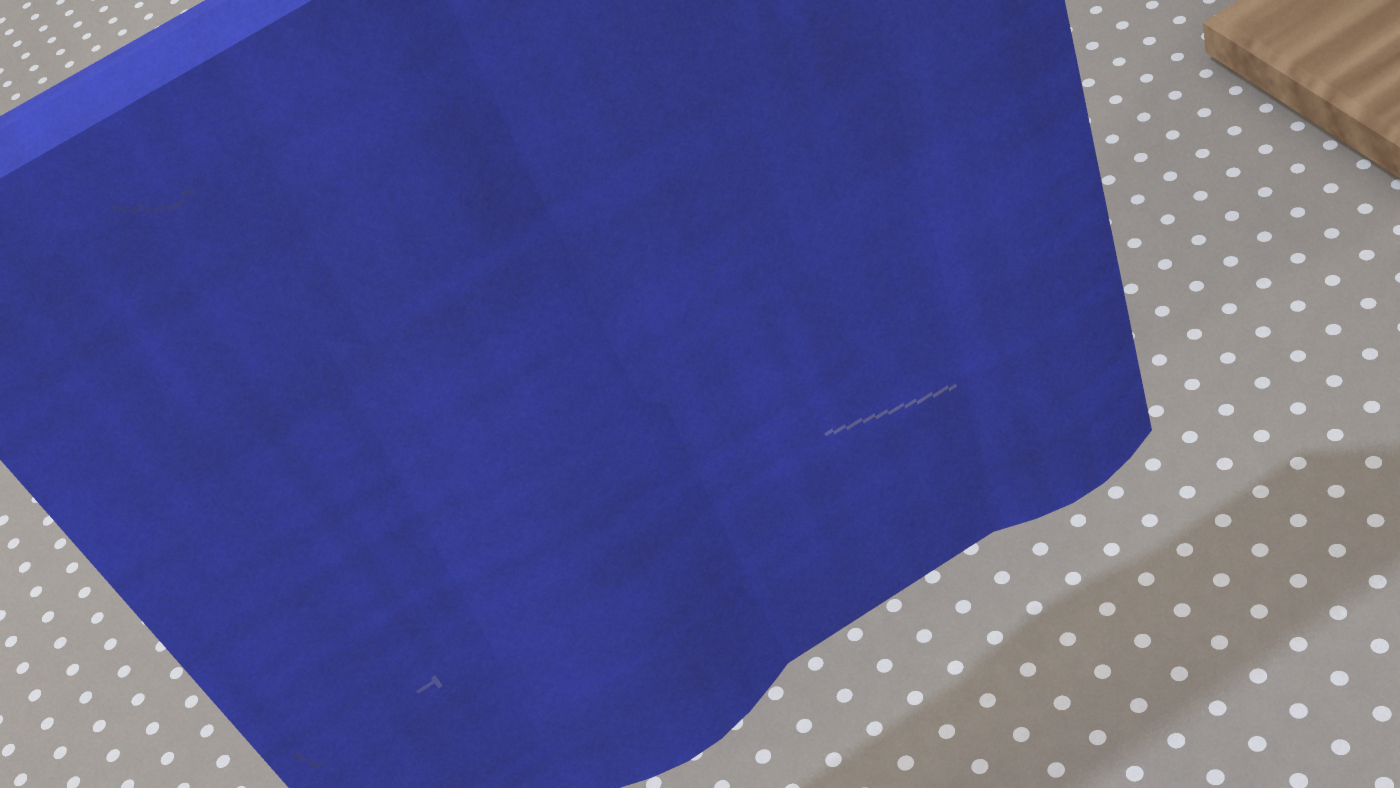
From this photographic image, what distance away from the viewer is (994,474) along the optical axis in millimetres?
273

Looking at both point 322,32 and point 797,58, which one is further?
point 797,58

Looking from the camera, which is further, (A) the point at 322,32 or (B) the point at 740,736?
(B) the point at 740,736

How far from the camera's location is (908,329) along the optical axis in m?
0.248

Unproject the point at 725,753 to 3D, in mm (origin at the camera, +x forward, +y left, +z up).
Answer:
(308, -4, -61)

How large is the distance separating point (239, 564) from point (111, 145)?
5.8cm

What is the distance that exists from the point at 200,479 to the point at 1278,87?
0.246 m

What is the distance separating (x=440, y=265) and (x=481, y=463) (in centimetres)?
2.9

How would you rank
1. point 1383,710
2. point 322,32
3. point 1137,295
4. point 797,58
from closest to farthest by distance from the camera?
point 322,32 < point 797,58 < point 1383,710 < point 1137,295

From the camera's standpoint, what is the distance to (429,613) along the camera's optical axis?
0.236 meters

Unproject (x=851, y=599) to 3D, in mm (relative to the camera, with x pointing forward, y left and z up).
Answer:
(275, -23, -31)

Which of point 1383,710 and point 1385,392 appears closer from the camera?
point 1383,710

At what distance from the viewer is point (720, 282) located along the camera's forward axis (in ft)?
0.748

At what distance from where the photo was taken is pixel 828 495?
0.850ft

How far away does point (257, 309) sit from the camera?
0.199 metres

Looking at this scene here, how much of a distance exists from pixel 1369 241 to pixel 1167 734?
111 mm

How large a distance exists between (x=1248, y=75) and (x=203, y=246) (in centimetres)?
25.1

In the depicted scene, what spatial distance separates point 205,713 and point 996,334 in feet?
0.581

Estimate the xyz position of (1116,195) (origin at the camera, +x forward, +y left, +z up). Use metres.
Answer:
(0.368, -0.084, 0.040)

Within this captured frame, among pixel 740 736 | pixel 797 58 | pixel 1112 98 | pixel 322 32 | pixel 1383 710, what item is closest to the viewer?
pixel 322 32

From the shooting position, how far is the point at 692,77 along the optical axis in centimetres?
20.9

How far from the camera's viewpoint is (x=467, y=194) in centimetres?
20.3

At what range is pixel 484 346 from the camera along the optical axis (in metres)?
0.214
